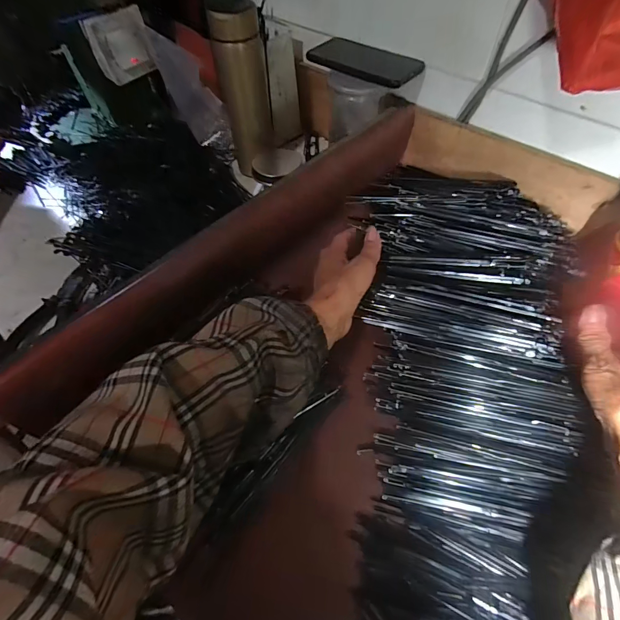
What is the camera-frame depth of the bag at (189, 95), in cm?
61.4
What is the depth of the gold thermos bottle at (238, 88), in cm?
54.6
